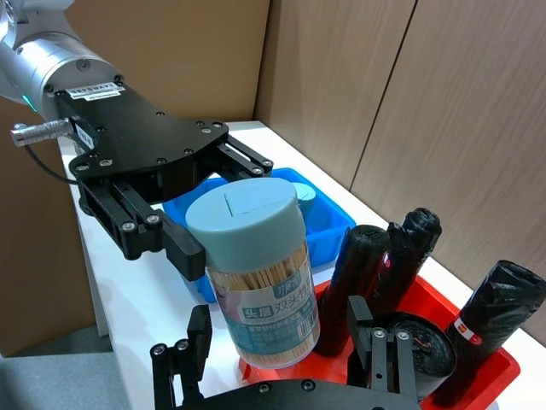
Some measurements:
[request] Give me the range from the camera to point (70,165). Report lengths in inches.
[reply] 6.1
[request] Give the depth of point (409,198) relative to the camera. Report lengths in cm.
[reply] 59.5
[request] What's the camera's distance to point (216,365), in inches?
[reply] 14.0
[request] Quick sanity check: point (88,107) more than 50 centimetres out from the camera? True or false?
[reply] False.
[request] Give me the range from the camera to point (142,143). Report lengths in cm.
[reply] 17.6
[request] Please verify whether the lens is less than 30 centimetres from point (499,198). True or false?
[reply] False.
